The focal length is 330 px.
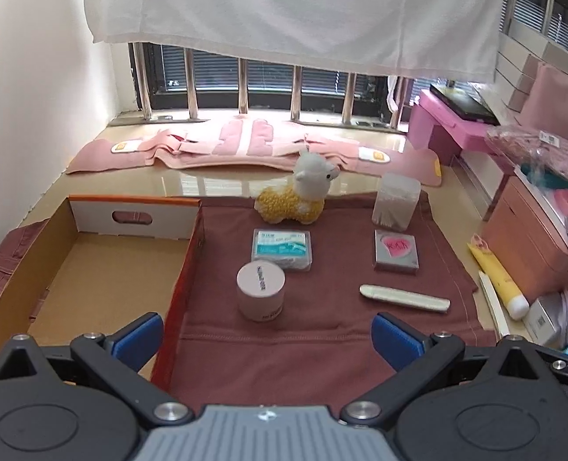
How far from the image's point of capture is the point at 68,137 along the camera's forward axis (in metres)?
0.63

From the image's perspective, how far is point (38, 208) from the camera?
20.73 inches

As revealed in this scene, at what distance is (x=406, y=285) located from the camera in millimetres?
432

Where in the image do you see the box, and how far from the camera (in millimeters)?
(187, 255), 368 millimeters

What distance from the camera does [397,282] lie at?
435 millimetres

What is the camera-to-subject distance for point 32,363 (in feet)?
0.20

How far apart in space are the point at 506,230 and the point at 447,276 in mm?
135

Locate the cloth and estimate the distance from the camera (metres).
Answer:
[315,356], 0.349 metres

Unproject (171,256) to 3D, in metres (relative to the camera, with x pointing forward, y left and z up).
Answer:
(0.446, 0.158, -0.036)

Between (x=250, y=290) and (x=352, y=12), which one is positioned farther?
(x=352, y=12)

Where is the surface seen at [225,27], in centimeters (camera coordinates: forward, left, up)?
(59.5, 11.8, 42.9)

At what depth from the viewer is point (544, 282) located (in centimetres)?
35.7

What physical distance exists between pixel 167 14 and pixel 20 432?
0.74 m

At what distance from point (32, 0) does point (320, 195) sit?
67.8cm

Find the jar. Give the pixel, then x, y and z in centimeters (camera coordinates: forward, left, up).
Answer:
(261, 291), at (35.6, 2.5, -6.7)

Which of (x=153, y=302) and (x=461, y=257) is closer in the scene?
(x=153, y=302)

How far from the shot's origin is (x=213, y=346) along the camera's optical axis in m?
0.35

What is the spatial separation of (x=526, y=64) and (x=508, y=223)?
0.38 metres

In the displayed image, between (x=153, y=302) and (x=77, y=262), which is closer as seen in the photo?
(x=153, y=302)

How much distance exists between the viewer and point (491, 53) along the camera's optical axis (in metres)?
0.57
